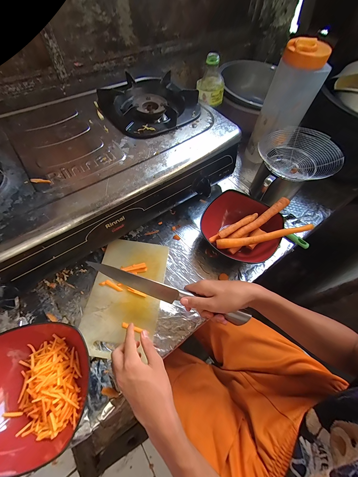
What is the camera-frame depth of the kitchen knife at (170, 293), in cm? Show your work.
Opposite edges: (91, 267), (249, 320)
Physical size parallel to the image plane: about 32.0 cm
Apparent size = sqrt((249 - 91)^2 + (320 - 267)^2) = 167 px
Focal length: about 190 px
Distance from the camera = focal length * physical size / apparent size = 190 * 32.0 / 167 = 36.4 cm
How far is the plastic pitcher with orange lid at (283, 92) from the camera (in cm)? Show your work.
Opposite edges: (312, 37), (260, 163)
Physical size parallel to the image plane: about 38.0 cm
Apparent size = sqrt((312 - 260)^2 + (163 - 37)^2) = 136 px
Distance from the camera = focal length * physical size / apparent size = 190 * 38.0 / 136 = 53.1 cm
